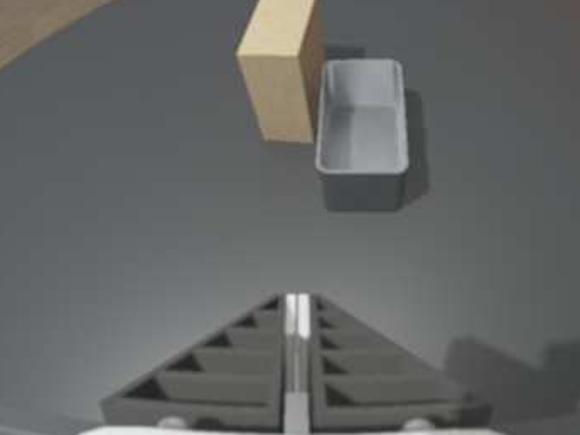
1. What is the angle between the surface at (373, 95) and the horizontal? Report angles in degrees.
Around 90 degrees
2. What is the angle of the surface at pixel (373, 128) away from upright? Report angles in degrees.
Around 90 degrees
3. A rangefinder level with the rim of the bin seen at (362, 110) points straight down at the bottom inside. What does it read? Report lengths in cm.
Around 5.6 cm
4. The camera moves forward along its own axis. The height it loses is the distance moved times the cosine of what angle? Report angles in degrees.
Around 29 degrees
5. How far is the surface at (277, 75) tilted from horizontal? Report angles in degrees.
Around 90 degrees
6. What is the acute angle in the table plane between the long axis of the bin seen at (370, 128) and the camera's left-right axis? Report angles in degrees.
Around 85 degrees
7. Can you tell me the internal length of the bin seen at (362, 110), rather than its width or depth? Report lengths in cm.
Around 10.8 cm
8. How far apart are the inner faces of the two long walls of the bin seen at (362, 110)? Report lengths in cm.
Around 6.0 cm
